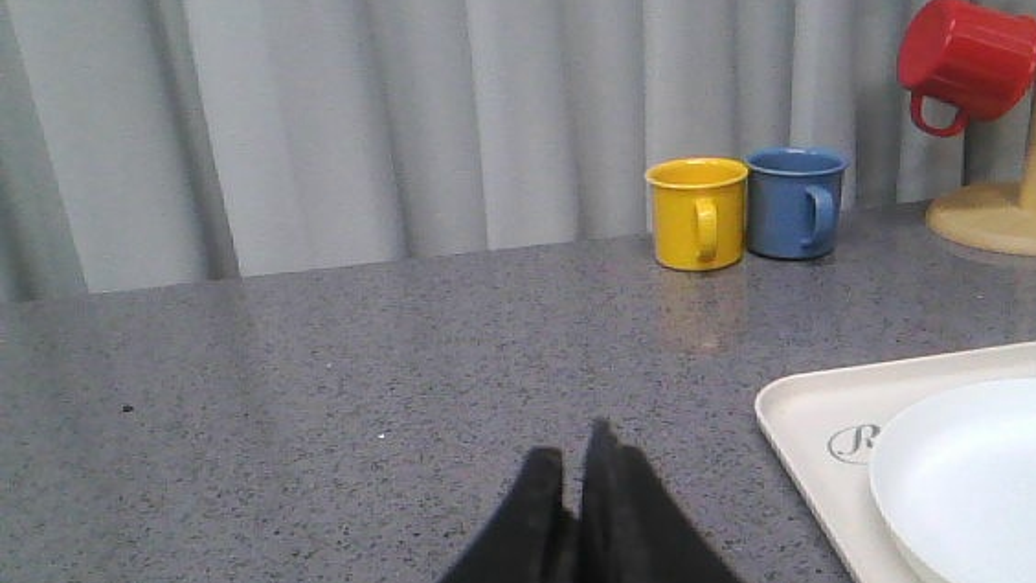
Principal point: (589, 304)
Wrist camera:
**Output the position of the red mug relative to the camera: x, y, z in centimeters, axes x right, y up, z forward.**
25.7, 16.9, 61.5

